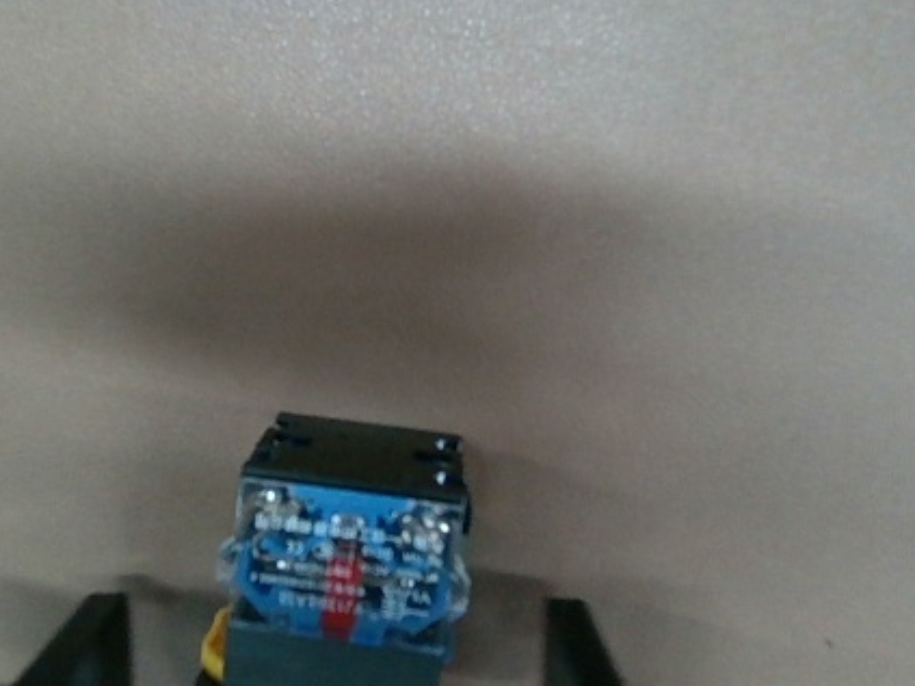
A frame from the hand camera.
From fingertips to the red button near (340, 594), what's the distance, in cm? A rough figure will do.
About 5 cm

